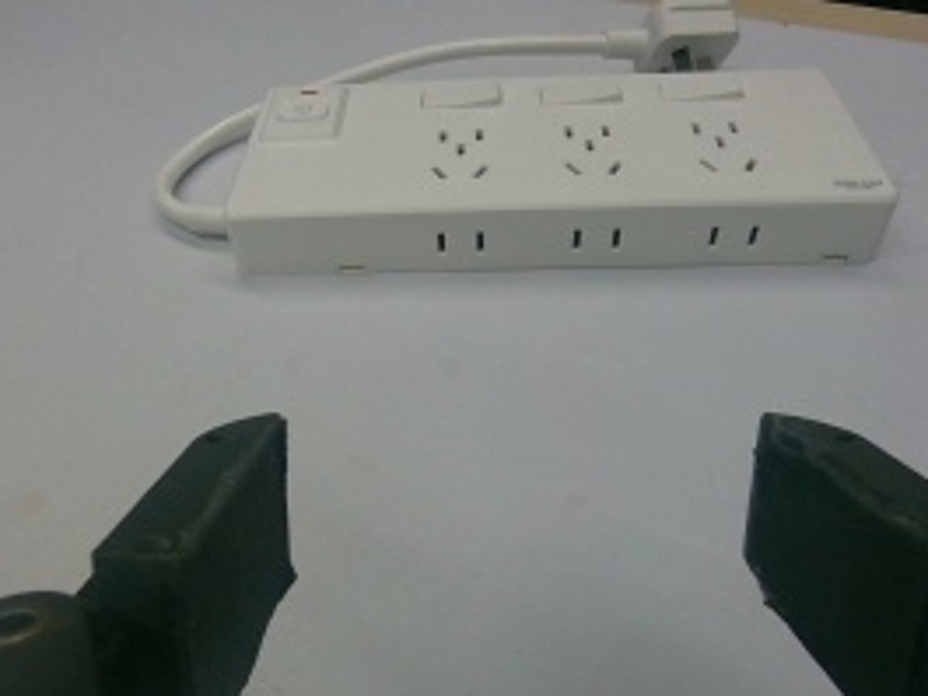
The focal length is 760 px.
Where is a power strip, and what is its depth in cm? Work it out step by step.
Pixel: (639, 169)
Edges: (235, 180), (875, 164)
Size in pixels = √((875 - 235)² + (180 - 164)²) = 640 px
True size ≈ 21.0 cm
Depth = focal length · true size / size in pixels = 760 · 21.0 / 640 = 24.9 cm
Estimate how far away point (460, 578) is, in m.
0.182
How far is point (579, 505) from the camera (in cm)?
19.4
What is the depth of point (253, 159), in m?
0.263
